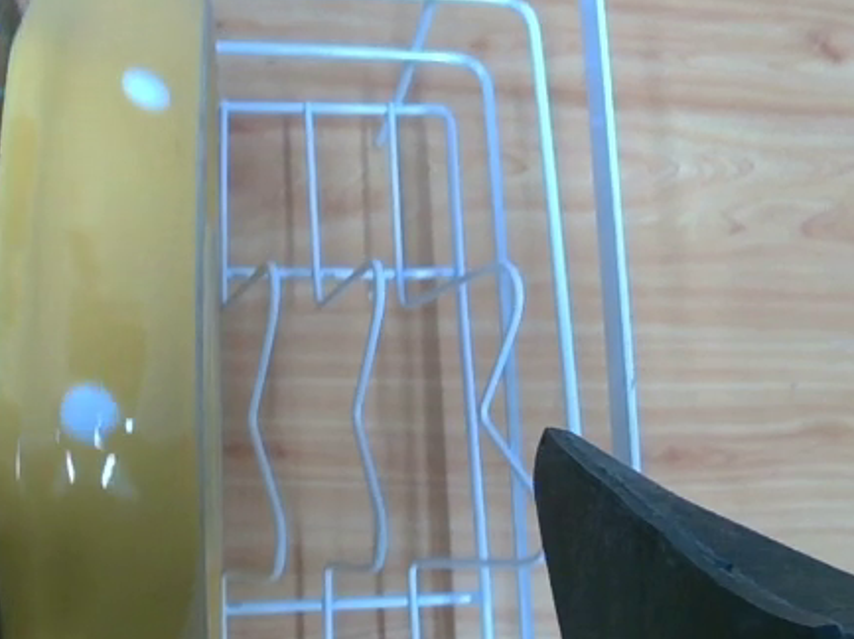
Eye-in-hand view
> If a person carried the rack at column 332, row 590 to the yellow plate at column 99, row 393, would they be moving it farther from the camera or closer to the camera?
Closer.
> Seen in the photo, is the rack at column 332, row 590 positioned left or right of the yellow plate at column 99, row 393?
Right.
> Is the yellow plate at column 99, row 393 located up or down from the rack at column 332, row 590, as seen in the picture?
Up.
